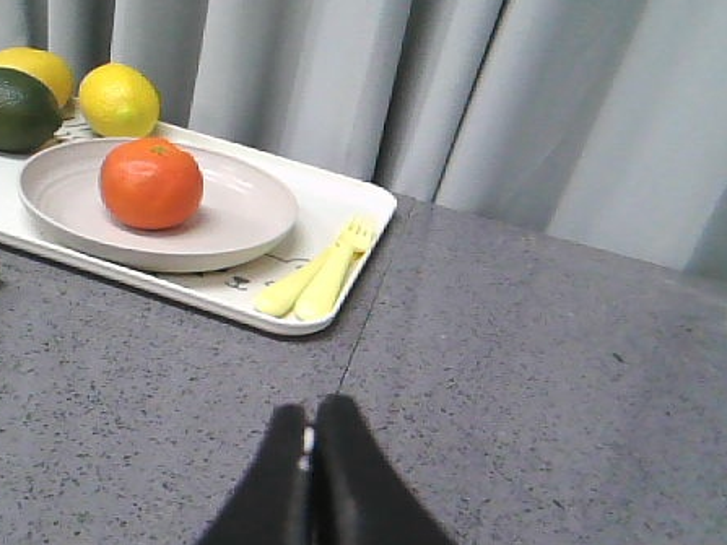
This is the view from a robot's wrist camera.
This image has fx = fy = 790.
The plate @ (241, 220) and the spot at (295, 506) are 549 mm apart.
The distance between the lens and the plate @ (241, 220) is 623 mm.
The distance from the camera to the spot at (269, 430) is 104 mm.
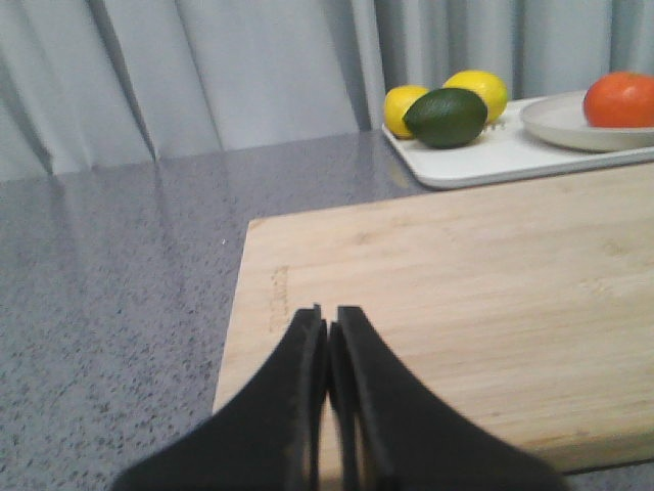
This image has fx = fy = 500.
The spot at (423, 433) and the spot at (214, 52) are 616 mm apart.
The distance between the lens and the spot at (454, 243) is 302 mm.
The distance from the camera to the orange @ (619, 99) is 465 mm.
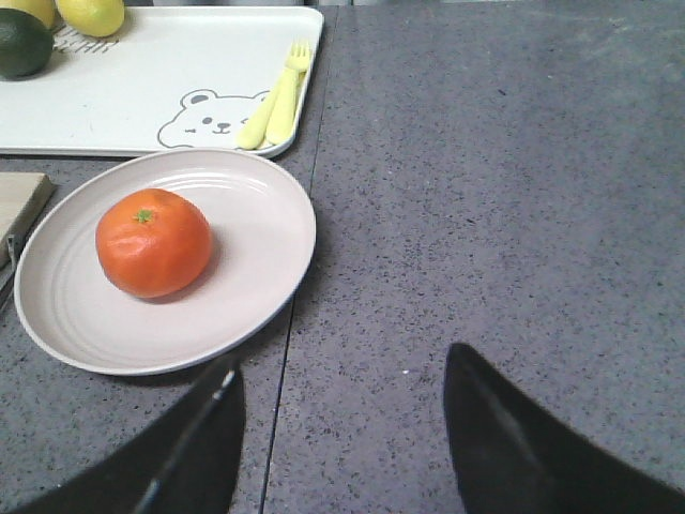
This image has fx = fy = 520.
The plate @ (258, 246) and the orange @ (153, 242) are 73 mm apart.
The distance between the lens and the spot at (553, 23) is 566 mm.
The distance from the camera to the orange @ (153, 242) is 328 mm.
